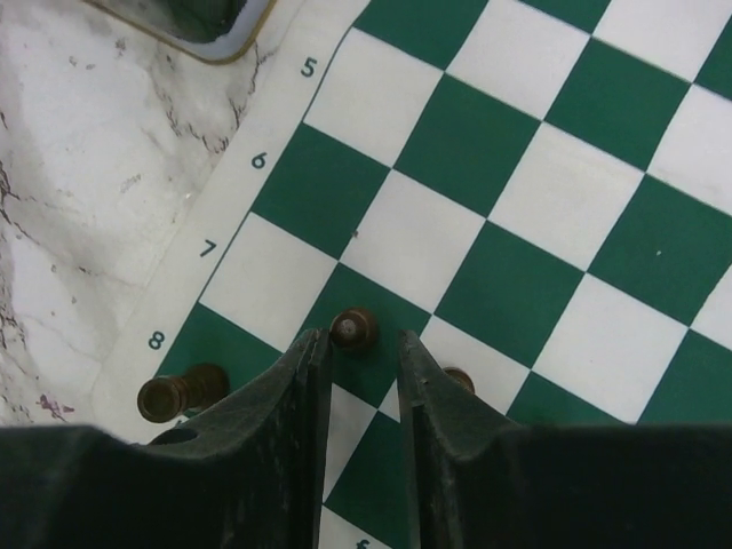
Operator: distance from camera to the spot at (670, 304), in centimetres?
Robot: The spot at (670, 304) sits about 15.7 centimetres away.
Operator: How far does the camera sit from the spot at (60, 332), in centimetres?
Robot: About 18.6 centimetres from the camera.
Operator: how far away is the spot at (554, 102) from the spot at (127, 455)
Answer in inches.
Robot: Estimated: 6.6 inches.
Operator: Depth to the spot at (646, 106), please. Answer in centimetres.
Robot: Estimated at 16.3 centimetres.
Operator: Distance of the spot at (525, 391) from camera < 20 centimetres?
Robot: yes
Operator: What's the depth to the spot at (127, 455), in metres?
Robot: The depth is 0.040 metres.
